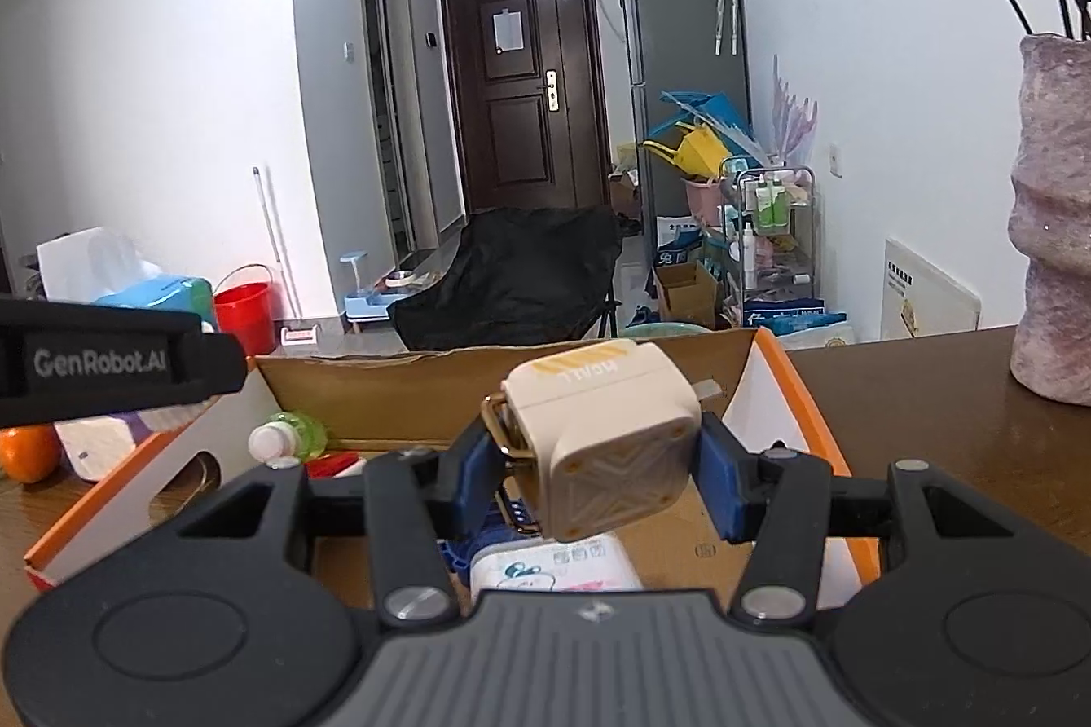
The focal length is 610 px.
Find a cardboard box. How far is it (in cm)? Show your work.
Location: (688, 291)
Edge pixels: (658, 295), (716, 295)
Size in pixels = 716 - 658 = 58 px
True size ≈ 21.1 cm
Distance from the camera = focal length * true size / size in pixels = 610 * 21.1 / 58 = 221.9 cm
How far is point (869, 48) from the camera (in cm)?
126.4
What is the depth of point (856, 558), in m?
0.165
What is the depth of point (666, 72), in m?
2.742
